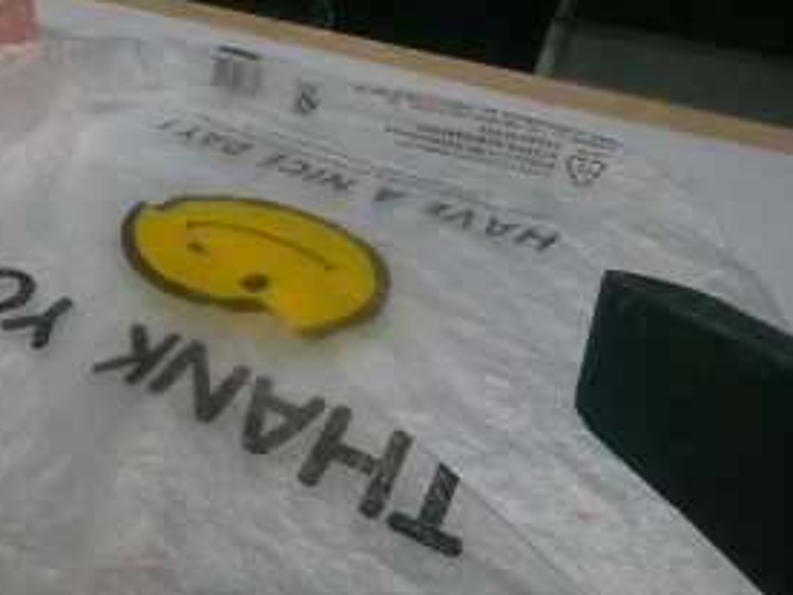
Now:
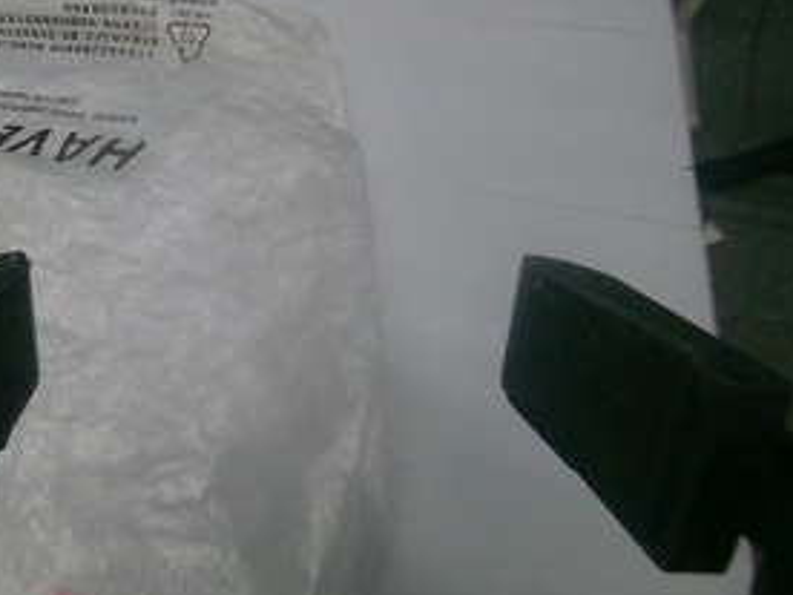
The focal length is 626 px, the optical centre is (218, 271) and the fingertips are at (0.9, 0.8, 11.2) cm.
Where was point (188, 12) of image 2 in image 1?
[587, 151]
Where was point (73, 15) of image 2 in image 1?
[484, 136]
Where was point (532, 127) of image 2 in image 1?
out of view
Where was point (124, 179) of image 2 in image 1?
[549, 258]
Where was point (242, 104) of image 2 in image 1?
[638, 224]
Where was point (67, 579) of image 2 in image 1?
[582, 506]
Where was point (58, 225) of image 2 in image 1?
[505, 279]
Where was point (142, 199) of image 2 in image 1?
[569, 274]
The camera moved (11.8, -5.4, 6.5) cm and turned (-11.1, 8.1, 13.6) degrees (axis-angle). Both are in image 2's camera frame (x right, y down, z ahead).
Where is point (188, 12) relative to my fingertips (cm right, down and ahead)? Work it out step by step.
Match in image 1: (587, 151)
Lens distortion: small
Without the rotation = (587, 151) rotated by (11.1, -8.1, -13.6) degrees = (446, -43)
Parallax in x = 446 − 188 = 258 px
Pixels from centre = 446 − 218 = 228 px
Depth = (focal length × move right − pixels from centre × move ahead) ÷ parallax = (626 × 11.8 − 228 × 6.5) ÷ 258 = (7386.8 − 1482) ÷ 258 = 5904.8 ÷ 258 = 22.9 cm
Right of the camera = (x − centre x) × depth ÷ focal length = (188 − 218) × 22.9 ÷ 626 = -1.1 cm
Down from the camera = (y − centre y) × depth ÷ focal length = (12 − 271) × 22.9 ÷ 626 = -9.5 cm
Offset = (right, down, depth) − fingertips = (-1.1, -9.5, 22.9) − (0.9, 0.8, 11.2) = (-2.0, -10.3, 11.7) cm
If I closed now, would that point be between the fingertips? no
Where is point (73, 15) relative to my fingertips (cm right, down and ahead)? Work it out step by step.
Match in image 1: (484, 136)
Lens distortion: small
Without the rotation = (484, 136) rotated by (11.1, -8.1, -13.6) degrees = (346, -39)
Parallax in x = 346 − 73 = 273 px
Pixels from centre = 346 − 218 = 128 px
Depth = (focal length × move right − pixels from centre × move ahead) ÷ parallax = (626 × 11.8 − 128 × 6.5) ÷ 273 = (7386.8 − 832) ÷ 273 = 6554.8 ÷ 273 = 24.0 cm
Right of the camera = (x − centre x) × depth ÷ focal length = (73 − 218) × 24.0 ÷ 626 = -5.6 cm
Down from the camera = (y − centre y) × depth ÷ focal length = (15 − 271) × 24.0 ÷ 626 = -9.8 cm
Offset = (right, down, depth) − fingertips = (-5.6, -9.8, 24.0) − (0.9, 0.8, 11.2) = (-6.5, -10.6, 12.8) cm
If I closed now, would that point be between the fingertips? no
